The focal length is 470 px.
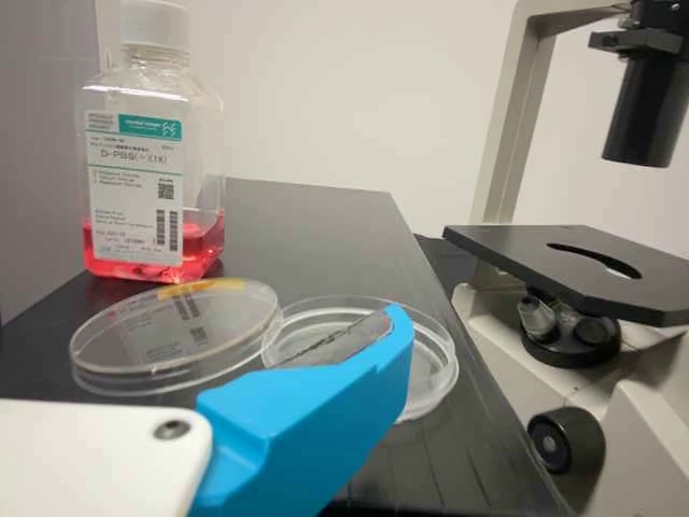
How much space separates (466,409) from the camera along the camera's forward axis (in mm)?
209

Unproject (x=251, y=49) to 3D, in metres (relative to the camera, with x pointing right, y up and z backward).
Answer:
(-0.210, 0.467, -1.058)

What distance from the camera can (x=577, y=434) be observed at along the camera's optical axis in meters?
0.314

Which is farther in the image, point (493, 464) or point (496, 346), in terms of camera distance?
point (496, 346)

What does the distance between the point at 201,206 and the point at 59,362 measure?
0.418 ft

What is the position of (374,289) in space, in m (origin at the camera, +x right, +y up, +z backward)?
(0.021, -0.023, -0.334)

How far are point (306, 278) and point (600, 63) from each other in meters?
1.004

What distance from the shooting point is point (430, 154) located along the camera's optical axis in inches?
44.81

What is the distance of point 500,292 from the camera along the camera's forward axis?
458 mm

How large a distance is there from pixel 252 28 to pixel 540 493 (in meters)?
1.092

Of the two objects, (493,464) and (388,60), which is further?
(388,60)

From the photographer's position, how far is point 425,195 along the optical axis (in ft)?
3.840

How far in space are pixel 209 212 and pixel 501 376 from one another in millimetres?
281

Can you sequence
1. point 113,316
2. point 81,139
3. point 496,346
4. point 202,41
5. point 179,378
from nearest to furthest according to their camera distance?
point 179,378, point 113,316, point 81,139, point 496,346, point 202,41

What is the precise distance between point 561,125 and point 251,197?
806 millimetres

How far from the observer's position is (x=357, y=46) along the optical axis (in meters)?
1.058

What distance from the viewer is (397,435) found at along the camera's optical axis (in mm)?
187

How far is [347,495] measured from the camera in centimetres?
15.7

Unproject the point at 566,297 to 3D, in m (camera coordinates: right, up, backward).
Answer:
(0.144, -0.026, -0.308)

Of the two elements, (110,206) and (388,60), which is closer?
(110,206)

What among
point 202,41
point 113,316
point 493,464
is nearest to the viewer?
point 493,464

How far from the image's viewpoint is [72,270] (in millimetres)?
341

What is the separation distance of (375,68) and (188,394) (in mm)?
1012
